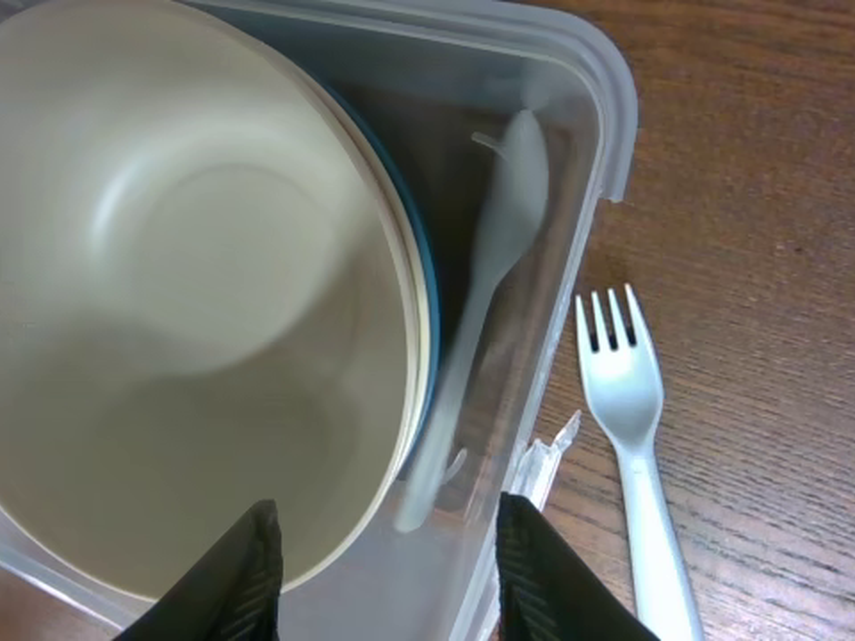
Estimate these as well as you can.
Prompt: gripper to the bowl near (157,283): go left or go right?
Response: Looks like left.

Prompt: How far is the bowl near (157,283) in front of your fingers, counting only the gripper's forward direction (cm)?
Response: 14.3 centimetres or so.

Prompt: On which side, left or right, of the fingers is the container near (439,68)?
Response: Right.

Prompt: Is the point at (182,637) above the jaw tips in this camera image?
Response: No.

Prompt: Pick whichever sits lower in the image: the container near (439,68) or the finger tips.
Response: The finger tips are lower in the image.

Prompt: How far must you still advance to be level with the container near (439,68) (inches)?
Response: 5.9 inches forward.

